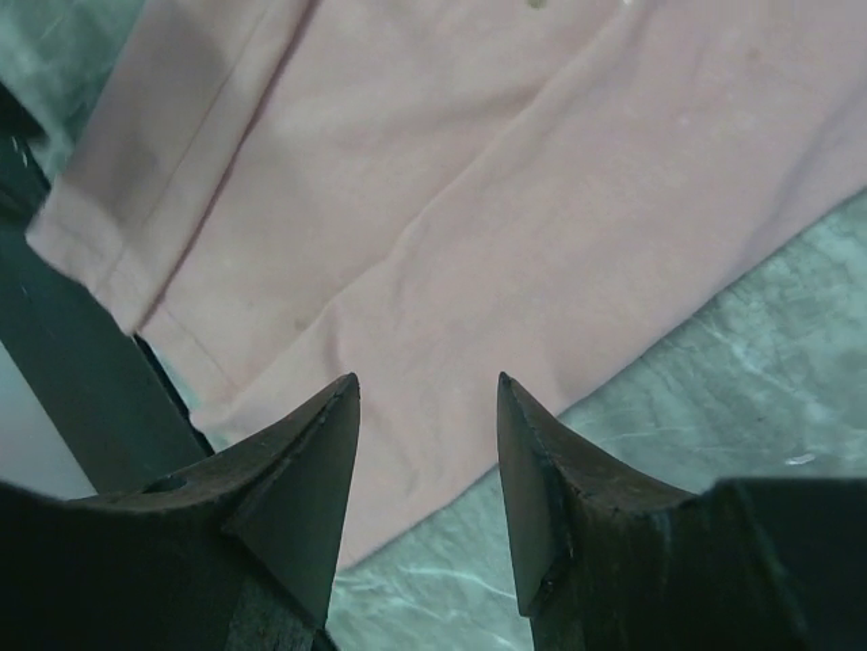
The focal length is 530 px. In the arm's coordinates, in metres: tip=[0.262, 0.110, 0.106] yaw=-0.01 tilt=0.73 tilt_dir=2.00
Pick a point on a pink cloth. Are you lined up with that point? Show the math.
Pink cloth: pixel (426, 197)
Going straight down, the gripper lands at: (511, 319)
Offset right in the image ~ -0.041 m
Offset up in the image ~ 0.053 m
Image right, in the arm's axes = (cos(yaw), sin(yaw)) = (cos(-0.01), sin(-0.01)) = (1.000, -0.010)
Image up, in the arm's axes = (-sin(yaw), cos(yaw)) = (0.010, 1.000)
Move = offset right * image right + offset up * image up = -0.041 * (1.000, -0.010) + 0.053 * (0.010, 1.000) = (-0.040, 0.053) m
New position = tip + move = (0.262, 0.110) + (-0.040, 0.053) = (0.222, 0.163) m
Length of the move = sqrt((-0.040)**2 + 0.053**2) = 0.066 m
Lined up (within 0.02 m)? 0.066 >= 0.02, so no
